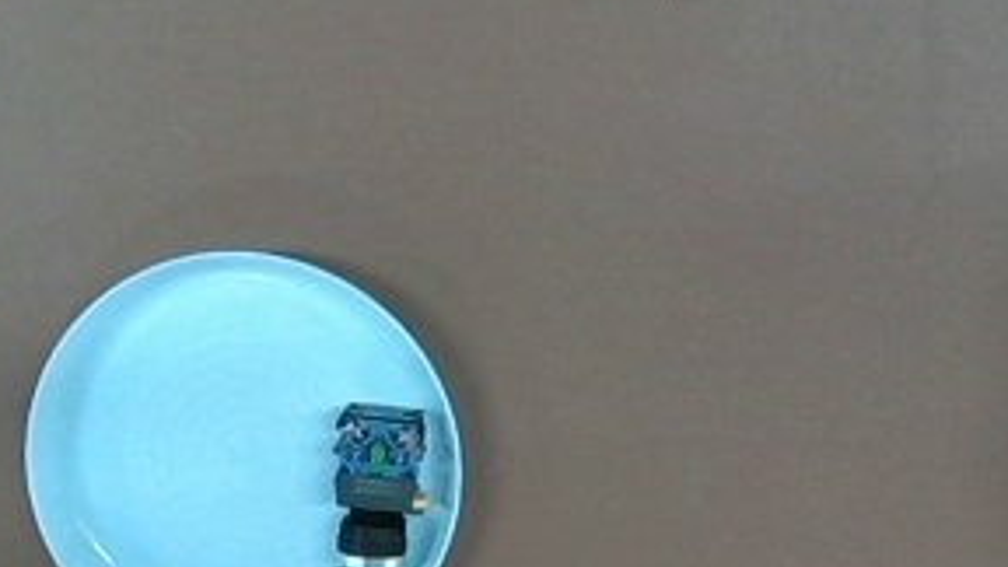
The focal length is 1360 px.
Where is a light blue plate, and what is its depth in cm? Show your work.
Position in the image: (190, 393)
Opposite edges: (26, 463), (460, 463)
Apparent size = 460 - 26 = 434 px
True size: about 18.5 cm
Distance from the camera = focal length * true size / apparent size = 1360 * 18.5 / 434 = 58.0 cm
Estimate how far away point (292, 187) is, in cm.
56.5
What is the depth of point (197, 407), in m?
0.582
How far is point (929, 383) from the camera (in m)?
0.572
